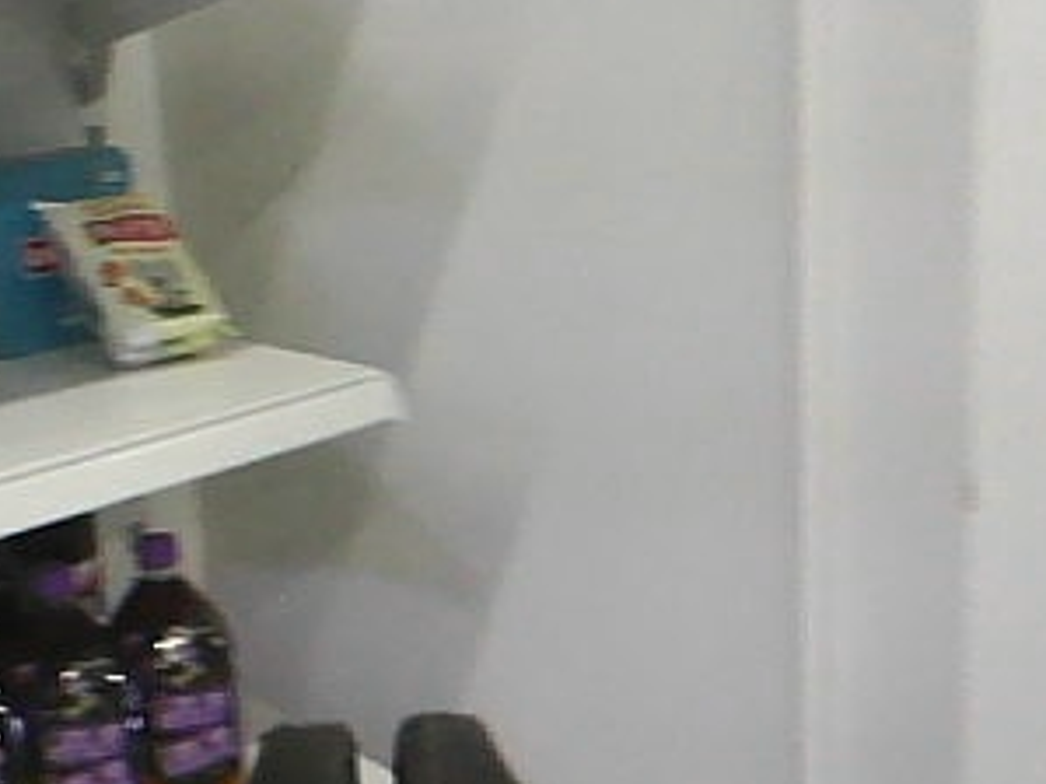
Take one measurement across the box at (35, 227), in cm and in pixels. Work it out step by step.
Real size ≈ 14.4 cm
Edge pixels: (25, 154), (52, 348)
Size in the image = √((52 - 25)² + (348 - 154)²) = 196 px
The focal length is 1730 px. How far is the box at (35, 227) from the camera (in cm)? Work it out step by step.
Distance = focal length · real size / size in the image = 1730 · 14.4 / 196 = 127.1 cm
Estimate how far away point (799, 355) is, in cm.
112.0
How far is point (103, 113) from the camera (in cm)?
134.3
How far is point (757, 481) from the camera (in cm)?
117.6
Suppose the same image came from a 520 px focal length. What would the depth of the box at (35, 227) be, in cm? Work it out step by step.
Distance = focal length · real size / size in the image = 520 · 14.4 / 196 = 38.2 cm
